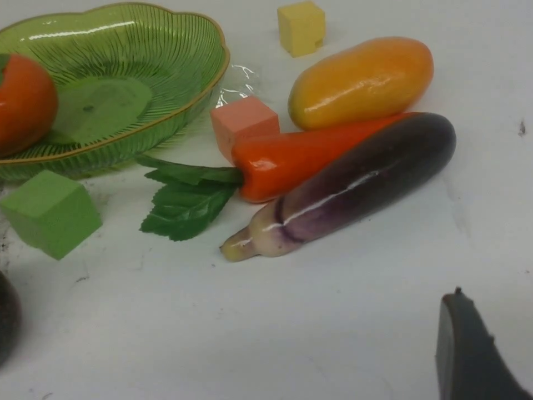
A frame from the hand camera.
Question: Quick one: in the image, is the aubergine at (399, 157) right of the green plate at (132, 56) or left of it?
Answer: right

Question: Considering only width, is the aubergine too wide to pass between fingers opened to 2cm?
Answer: yes

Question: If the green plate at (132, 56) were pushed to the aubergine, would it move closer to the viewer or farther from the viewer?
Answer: closer

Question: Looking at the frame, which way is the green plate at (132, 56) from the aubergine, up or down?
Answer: up

